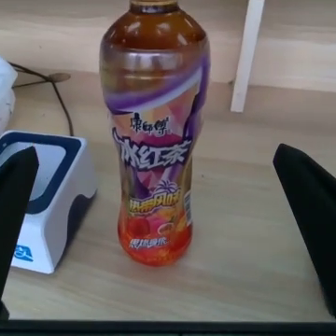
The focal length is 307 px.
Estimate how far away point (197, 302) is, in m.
0.23
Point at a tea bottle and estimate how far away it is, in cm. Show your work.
Pixel: (154, 139)
Edges: (111, 133), (199, 133)
Apparent size = 199 - 111 = 88 px
Actual size ≈ 5.2 cm
Depth = focal length × actual size / apparent size = 307 × 5.2 / 88 = 18.1 cm
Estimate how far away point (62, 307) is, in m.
0.23
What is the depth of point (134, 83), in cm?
15.2
